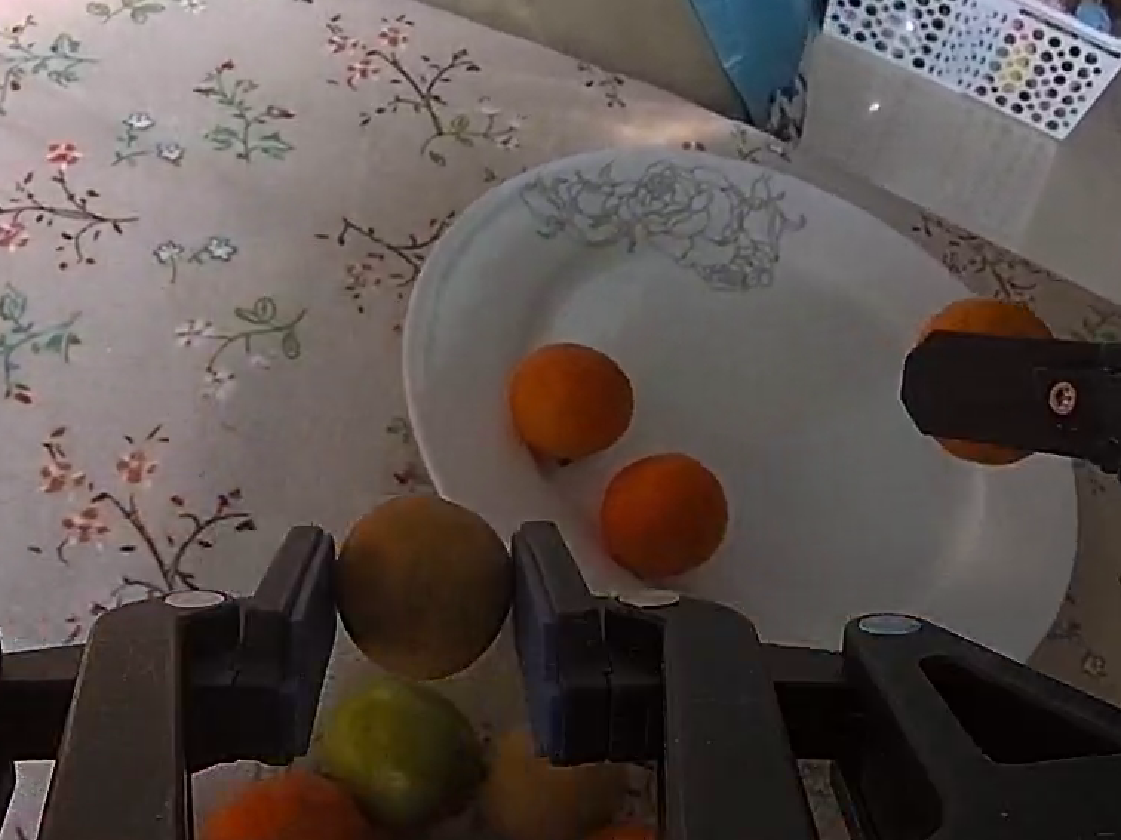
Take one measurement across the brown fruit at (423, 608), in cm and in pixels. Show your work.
Real span ≈ 2.5 cm
Edge pixels: (423, 495), (423, 680)
Span in the image = 680 − 495 = 185 px
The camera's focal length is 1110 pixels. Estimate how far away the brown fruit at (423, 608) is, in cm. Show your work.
Distance from the camera = focal length × real span / span in the image = 1110 × 2.5 / 185 = 15.0 cm
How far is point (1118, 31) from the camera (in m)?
1.09
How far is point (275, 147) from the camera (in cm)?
35.5
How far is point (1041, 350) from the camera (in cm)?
15.3
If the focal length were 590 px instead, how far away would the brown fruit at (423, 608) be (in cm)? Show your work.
Distance from the camera = focal length × real span / span in the image = 590 × 2.5 / 185 = 8.0 cm
